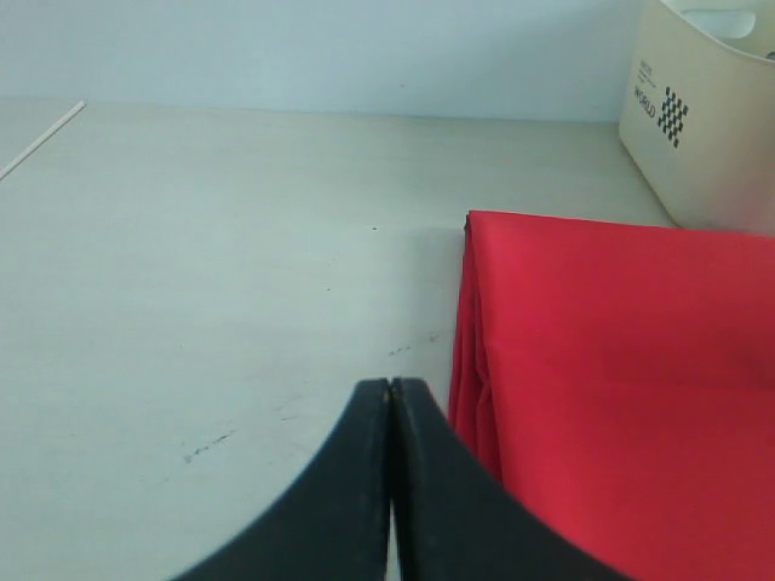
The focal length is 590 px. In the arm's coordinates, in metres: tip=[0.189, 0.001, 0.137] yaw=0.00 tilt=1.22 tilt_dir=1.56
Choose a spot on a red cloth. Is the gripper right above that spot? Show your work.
Red cloth: at (612, 393)
Spot straight below the gripper: below the image
Error right in the image ≈ 0.126 m
Error up in the image ≈ 0.130 m
Image right, in the arm's axes = (cos(yaw), sin(yaw)) = (cos(0.00), sin(0.00)) = (1.000, 0.000)
Image up, in the arm's axes = (-sin(yaw), cos(yaw)) = (0.000, 1.000)
Move = error right × image right + error up × image up = 0.126 × (1.000, 0.000) + 0.130 × (0.000, 1.000) = (0.126, 0.130) m
Goal = tip + move = (0.189, 0.001) + (0.126, 0.130) = (0.315, 0.131) m
Distance to move = √(0.126² + 0.130²) = 0.181 m
Lined up (within 0.02 m)? 0.181 ≥ 0.02, so no
